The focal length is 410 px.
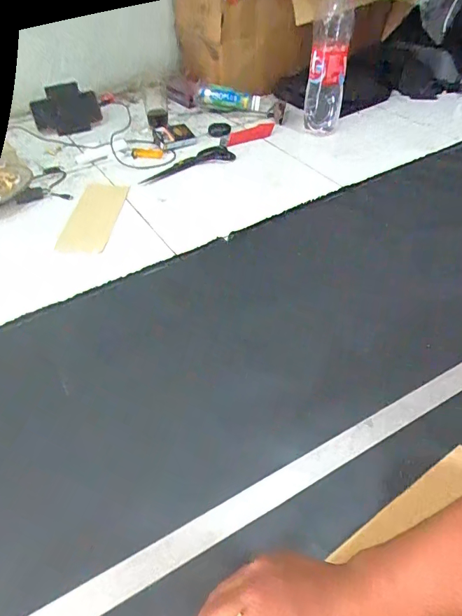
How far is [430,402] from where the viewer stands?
0.497m

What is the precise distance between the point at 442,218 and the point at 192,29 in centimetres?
87.2

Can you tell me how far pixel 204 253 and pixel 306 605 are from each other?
0.520 metres

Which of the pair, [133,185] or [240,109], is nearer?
[133,185]

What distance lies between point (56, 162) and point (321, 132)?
0.642 meters

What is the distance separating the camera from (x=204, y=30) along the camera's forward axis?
1100 millimetres

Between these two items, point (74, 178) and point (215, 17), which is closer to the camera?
point (74, 178)

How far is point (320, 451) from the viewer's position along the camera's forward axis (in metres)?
0.454

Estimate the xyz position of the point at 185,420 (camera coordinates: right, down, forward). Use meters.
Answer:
(-0.073, 0.182, 0.660)

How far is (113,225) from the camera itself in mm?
782

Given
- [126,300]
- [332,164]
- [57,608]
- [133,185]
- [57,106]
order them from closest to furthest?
1. [57,608]
2. [126,300]
3. [133,185]
4. [57,106]
5. [332,164]

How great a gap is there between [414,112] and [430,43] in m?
0.272

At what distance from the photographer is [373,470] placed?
17.28 inches

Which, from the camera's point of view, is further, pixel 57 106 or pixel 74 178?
pixel 57 106

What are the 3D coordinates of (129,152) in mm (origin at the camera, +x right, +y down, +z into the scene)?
(-230, -350, 918)

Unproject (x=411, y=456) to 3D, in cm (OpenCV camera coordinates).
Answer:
(20.0, 16.4, 45.1)

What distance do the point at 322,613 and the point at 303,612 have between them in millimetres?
13

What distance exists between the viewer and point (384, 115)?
43.09 inches

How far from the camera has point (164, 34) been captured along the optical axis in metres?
1.033

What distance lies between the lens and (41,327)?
0.597m

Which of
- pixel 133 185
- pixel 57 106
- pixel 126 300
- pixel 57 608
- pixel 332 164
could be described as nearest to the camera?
pixel 57 608

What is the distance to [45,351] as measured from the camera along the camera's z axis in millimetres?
599

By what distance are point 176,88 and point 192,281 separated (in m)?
0.738
